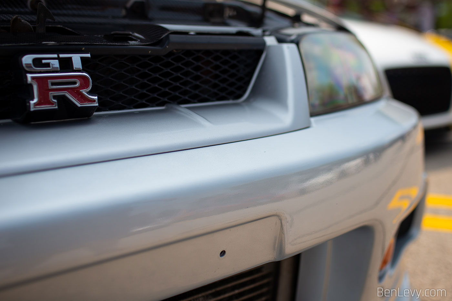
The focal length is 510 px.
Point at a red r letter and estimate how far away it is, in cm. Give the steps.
Pixel: (60, 87)
Opposite edges: (33, 89), (90, 88)
Apparent span = sqrt((90 - 33)^2 + (89 - 88)^2) = 57 px
Real span ≈ 6.8 cm
Distance from the camera = focal length * real span / apparent span = 510 * 6.8 / 57 = 60.8 cm
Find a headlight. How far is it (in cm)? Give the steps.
Pixel: (337, 71)
Opposite edges: (310, 33), (359, 103)
Apparent span = sqrt((359 - 310)^2 + (103 - 33)^2) = 85 px
Real span ≈ 14.4 cm
Distance from the camera = focal length * real span / apparent span = 510 * 14.4 / 85 = 86.4 cm
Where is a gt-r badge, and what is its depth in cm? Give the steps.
Pixel: (53, 88)
Opposite edges: (13, 99), (91, 83)
Apparent span = sqrt((91 - 13)^2 + (99 - 83)^2) = 80 px
Real span ≈ 9.5 cm
Distance from the camera = focal length * real span / apparent span = 510 * 9.5 / 80 = 60.6 cm
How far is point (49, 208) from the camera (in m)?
0.548
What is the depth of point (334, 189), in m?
0.701
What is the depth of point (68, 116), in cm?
63.6
